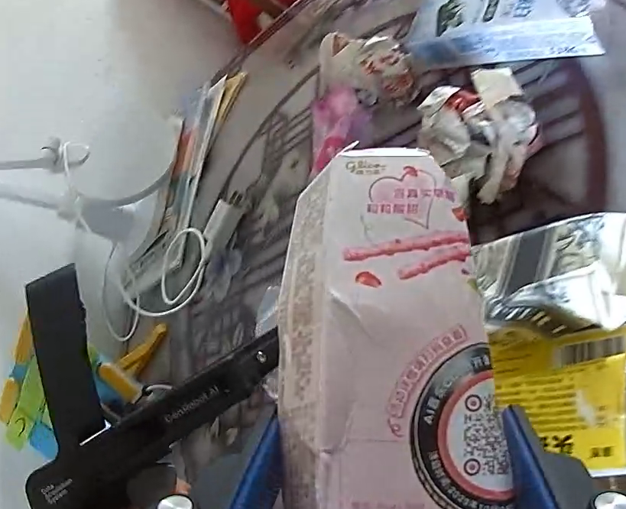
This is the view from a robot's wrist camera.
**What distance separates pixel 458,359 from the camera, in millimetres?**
About 103 mm from the camera.

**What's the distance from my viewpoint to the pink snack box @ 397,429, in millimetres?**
Maybe 96 mm.

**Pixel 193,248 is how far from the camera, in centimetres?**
Close to 55.2 cm.

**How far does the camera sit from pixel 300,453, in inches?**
Close to 4.0 in.

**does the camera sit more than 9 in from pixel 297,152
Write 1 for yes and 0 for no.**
1

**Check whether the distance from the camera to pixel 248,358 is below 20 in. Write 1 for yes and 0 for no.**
1

